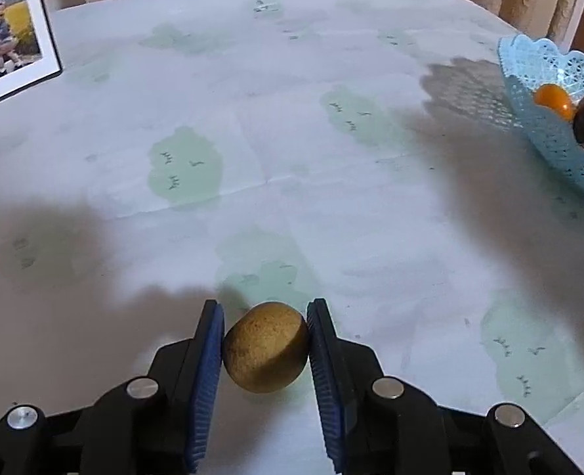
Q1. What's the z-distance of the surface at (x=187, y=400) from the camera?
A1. The camera is 7.7cm from the surface at (x=187, y=400).

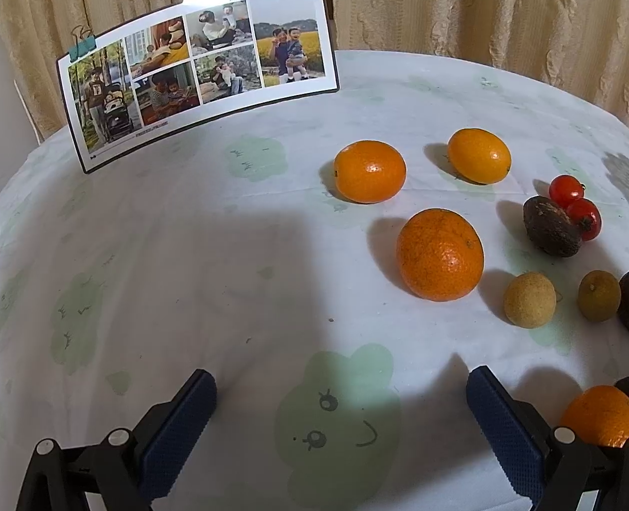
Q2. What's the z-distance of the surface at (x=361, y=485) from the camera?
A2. The camera is 8.2cm from the surface at (x=361, y=485).

